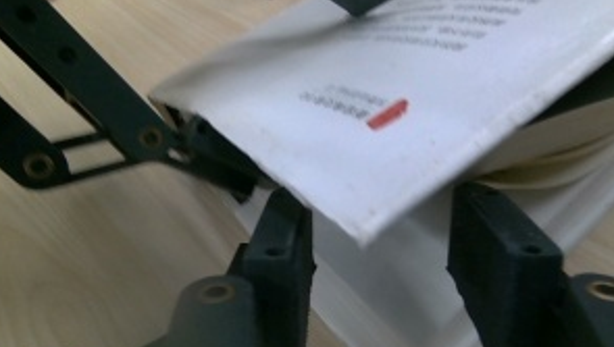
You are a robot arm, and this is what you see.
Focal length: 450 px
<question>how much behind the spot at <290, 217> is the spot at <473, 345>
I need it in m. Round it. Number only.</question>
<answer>0.06</answer>
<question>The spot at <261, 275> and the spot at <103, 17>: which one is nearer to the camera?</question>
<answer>spot at <261, 275></answer>
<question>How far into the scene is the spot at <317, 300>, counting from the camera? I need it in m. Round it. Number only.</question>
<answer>0.16</answer>
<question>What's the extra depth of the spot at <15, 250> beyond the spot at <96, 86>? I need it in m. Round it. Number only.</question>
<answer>0.07</answer>
